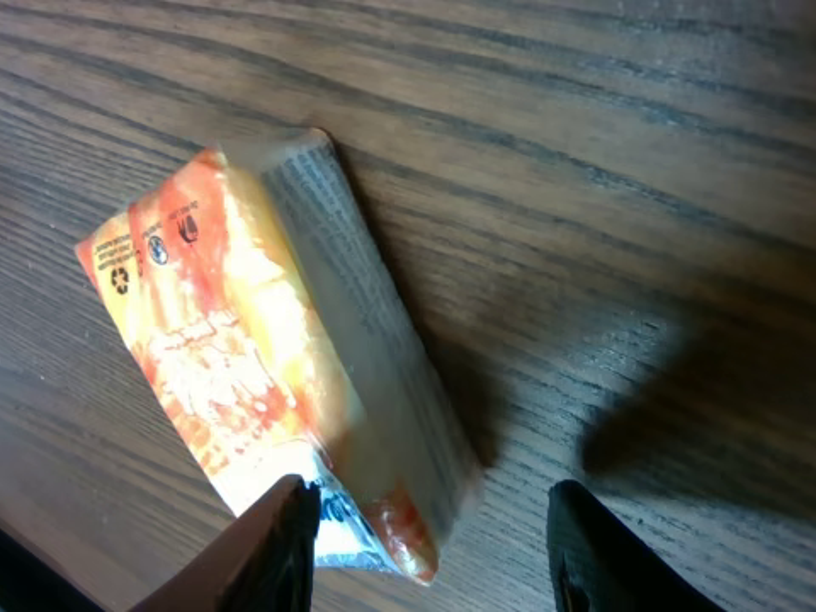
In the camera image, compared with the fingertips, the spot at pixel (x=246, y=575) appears lower.
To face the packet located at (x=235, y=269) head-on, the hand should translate 29 mm to the left and 43 mm up.
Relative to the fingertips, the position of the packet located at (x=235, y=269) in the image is higher.
